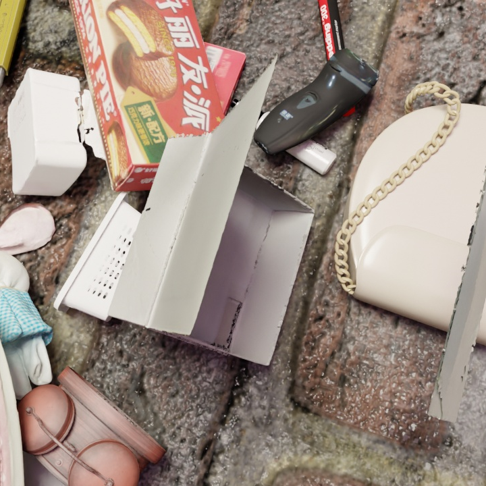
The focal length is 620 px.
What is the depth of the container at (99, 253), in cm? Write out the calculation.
Edge pixels: (121, 193), (84, 312)
True span ≈ 12.4 cm
Span in the image = √((121 - 84)² + (312 - 193)²) = 125 px
Distance from the camera = focal length × true span / span in the image = 620 × 12.4 / 125 = 61.5 cm
